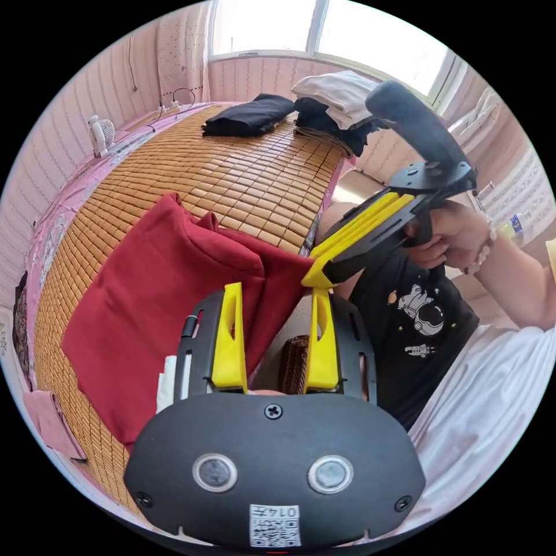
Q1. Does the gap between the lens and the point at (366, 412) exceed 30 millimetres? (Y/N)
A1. Y

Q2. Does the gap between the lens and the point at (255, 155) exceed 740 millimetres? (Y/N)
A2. N

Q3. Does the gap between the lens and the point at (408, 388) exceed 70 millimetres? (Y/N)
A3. Y

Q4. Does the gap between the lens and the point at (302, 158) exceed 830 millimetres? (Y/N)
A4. N

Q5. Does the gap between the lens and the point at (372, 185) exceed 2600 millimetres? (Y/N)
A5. N

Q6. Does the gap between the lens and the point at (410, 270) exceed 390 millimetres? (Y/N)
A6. N

